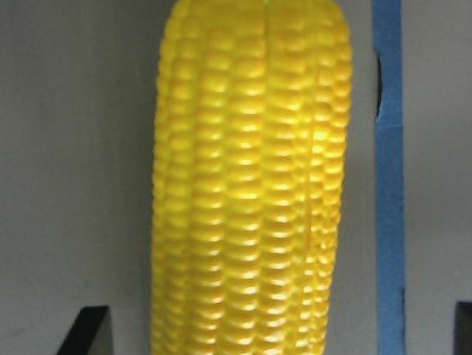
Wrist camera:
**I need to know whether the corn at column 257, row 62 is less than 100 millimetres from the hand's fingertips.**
yep

